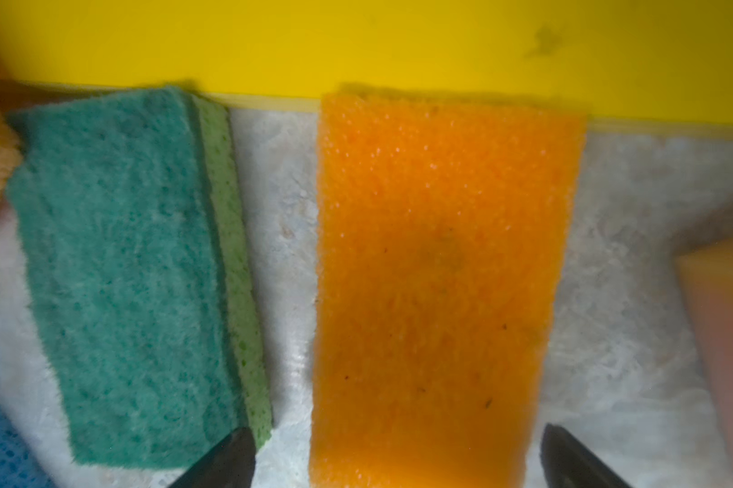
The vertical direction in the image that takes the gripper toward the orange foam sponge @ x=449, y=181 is up.
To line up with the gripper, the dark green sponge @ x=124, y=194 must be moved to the right in this image.
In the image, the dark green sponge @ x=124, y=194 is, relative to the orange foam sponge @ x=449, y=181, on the left.
